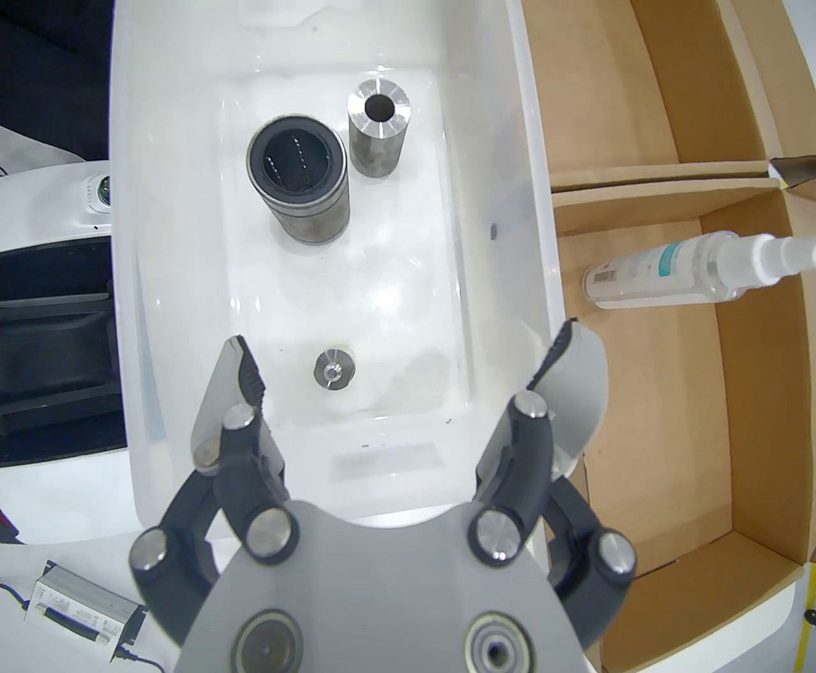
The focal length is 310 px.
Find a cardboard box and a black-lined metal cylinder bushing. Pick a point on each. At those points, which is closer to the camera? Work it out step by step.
Cardboard box: at (661, 111), depth ≈ 25.8 cm
Black-lined metal cylinder bushing: at (296, 157), depth ≈ 18.0 cm
Comparison: 18.0 < 25.8
Closer: black-lined metal cylinder bushing
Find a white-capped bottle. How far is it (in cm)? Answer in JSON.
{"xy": [709, 267], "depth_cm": 15.2}
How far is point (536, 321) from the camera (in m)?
0.153
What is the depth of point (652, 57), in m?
0.257
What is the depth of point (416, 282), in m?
0.232
